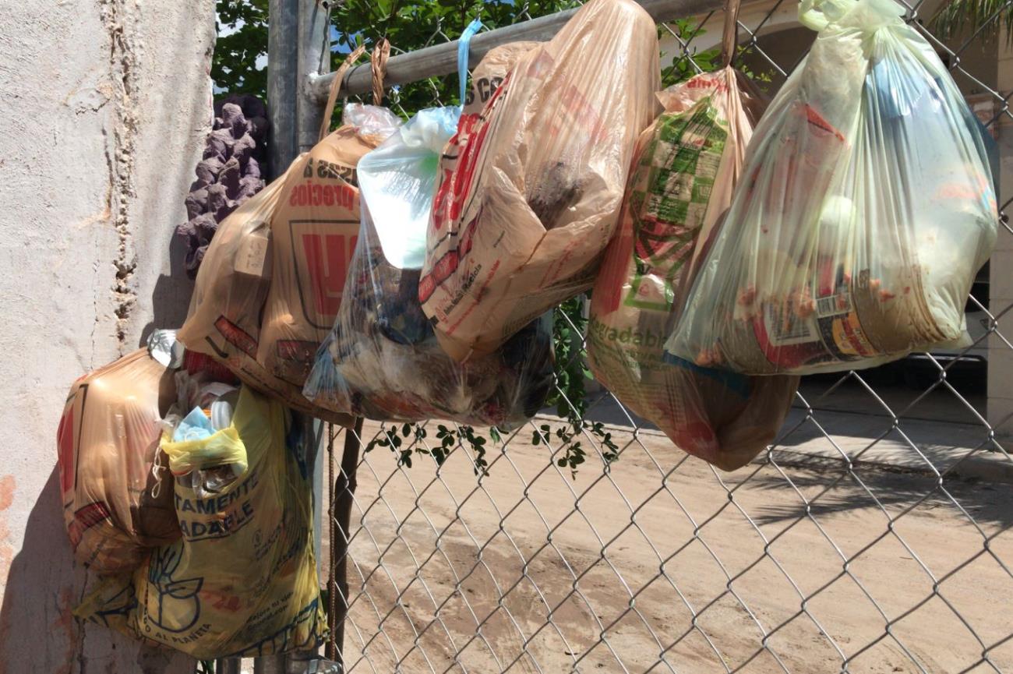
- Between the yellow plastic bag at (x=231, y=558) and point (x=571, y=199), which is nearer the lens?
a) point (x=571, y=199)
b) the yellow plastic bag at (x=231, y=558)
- a
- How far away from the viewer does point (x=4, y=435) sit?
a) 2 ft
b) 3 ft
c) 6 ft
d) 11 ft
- c
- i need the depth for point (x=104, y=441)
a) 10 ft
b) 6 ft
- b
